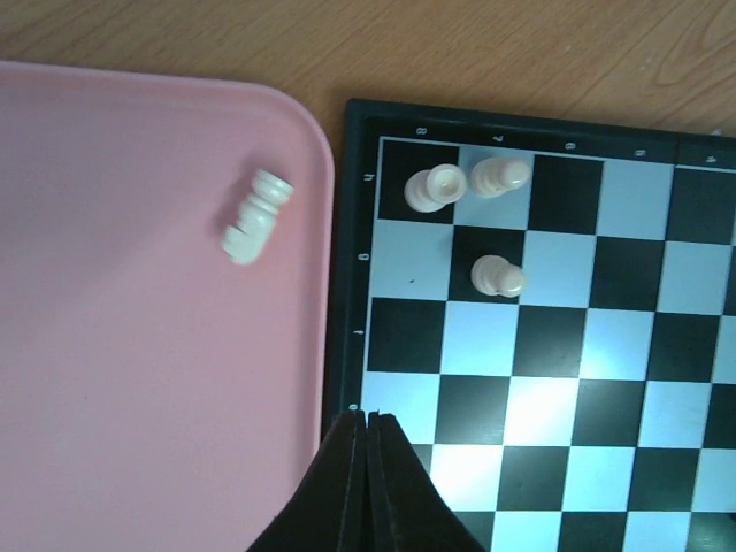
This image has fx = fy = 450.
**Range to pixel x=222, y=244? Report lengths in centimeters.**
18.6 cm

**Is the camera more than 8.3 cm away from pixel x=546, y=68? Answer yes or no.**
yes

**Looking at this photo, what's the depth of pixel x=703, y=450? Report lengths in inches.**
8.2 in

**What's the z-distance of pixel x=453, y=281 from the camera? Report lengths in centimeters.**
18.7 cm

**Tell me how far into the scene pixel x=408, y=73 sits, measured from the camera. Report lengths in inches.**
7.6 in

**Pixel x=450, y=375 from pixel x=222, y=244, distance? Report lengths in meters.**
0.110 m

